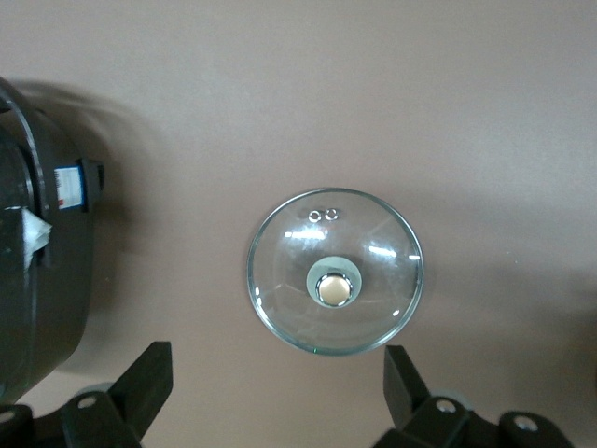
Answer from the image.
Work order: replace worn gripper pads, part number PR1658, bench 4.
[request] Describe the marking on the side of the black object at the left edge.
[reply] It has a small white label with a blue border.
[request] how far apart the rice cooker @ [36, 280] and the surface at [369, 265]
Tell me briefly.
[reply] A straight line from the rice cooker @ [36, 280] to the surface at [369, 265] would be 0.384m long.
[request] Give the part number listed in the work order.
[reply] PR1658
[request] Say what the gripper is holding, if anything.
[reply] Nothing, it is empty.
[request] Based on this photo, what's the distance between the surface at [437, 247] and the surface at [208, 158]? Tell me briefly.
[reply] The surface at [437, 247] and the surface at [208, 158] sit about 0.327m from each other.
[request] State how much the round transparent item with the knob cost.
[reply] The photo can't show what it cost, so I can't tell.
